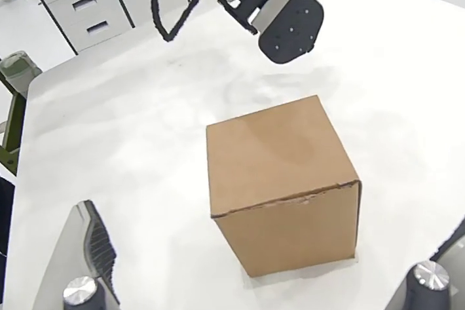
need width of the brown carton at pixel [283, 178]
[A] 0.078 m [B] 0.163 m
[A]
